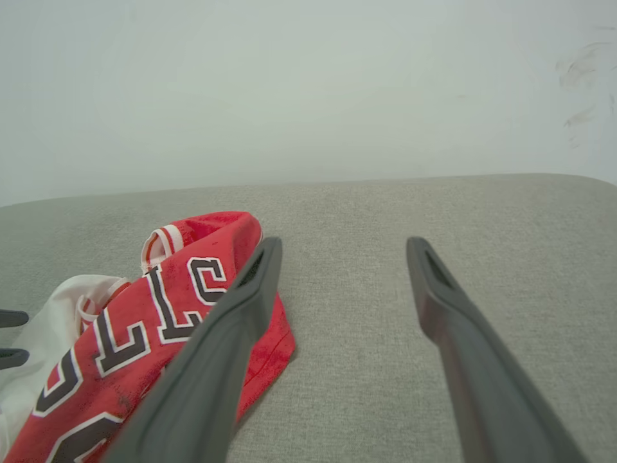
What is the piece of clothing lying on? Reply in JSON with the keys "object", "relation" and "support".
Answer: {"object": "clothing", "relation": "on", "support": "grey surface"}
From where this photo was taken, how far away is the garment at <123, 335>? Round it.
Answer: Approx. 20 centimeters
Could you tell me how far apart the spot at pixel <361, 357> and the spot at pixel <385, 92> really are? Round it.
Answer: Approx. 48 centimeters
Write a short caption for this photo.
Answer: Gripper above a crumpled red jersey
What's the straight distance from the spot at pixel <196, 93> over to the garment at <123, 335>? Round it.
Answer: Approx. 53 centimeters
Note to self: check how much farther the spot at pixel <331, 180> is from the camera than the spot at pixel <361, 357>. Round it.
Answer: Approx. 43 centimeters
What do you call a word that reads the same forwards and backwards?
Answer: A palindrome
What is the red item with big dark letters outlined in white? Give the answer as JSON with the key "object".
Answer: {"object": "sports jersey"}
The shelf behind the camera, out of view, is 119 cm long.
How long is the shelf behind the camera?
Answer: The shelf is 119 cm long.
